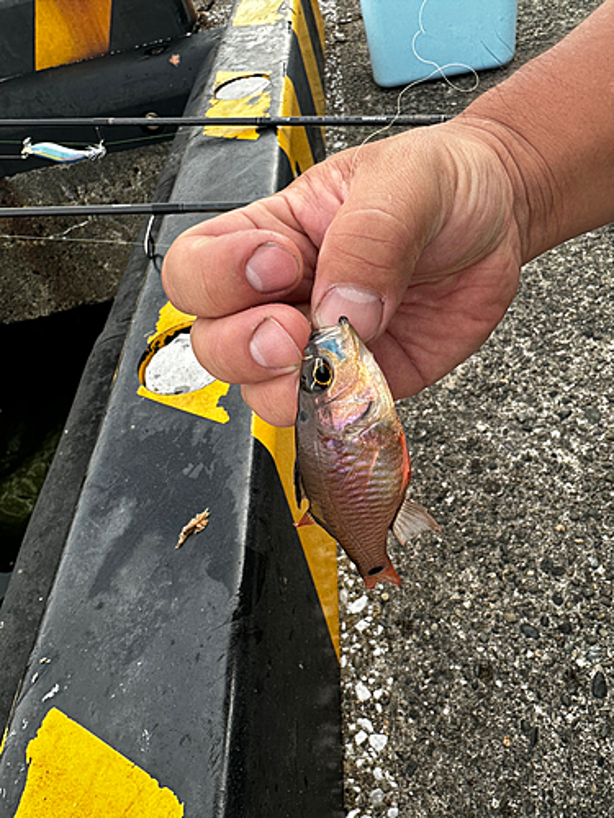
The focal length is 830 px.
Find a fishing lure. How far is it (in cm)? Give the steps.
Location: (61, 152)
Edges: (22, 149), (105, 154)
Apparent span = √((105 − 22)² + (154 − 149)²) = 83 px
Actual span ≈ 7.0 cm
Depth = focal length × actual span ÷ apparent span = 830 × 7.0 ÷ 83 = 70.0 cm
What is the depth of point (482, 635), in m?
0.528
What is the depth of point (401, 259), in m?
0.383
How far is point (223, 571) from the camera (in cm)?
43.0
